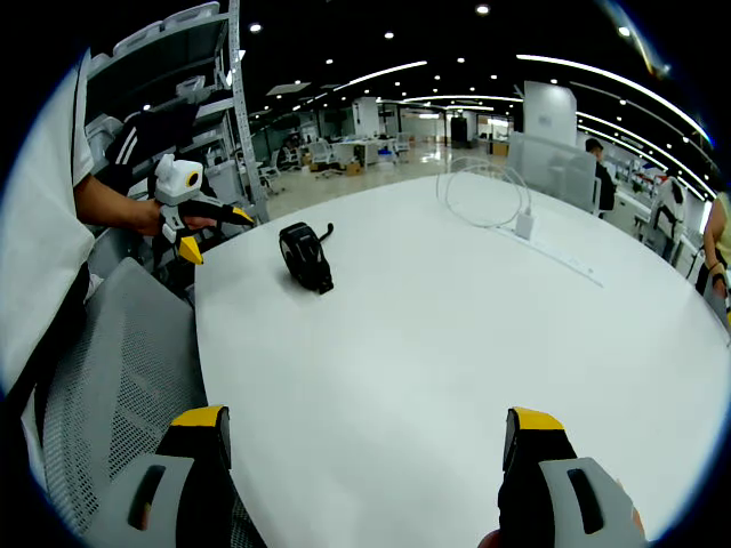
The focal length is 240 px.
true distance point (577, 311) to point (363, 118) - 5.80 m
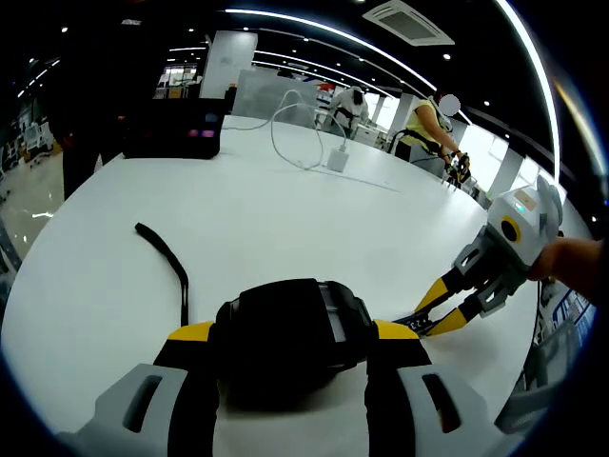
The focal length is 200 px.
true distance point (152, 314) to point (202, 232) - 0.12 m
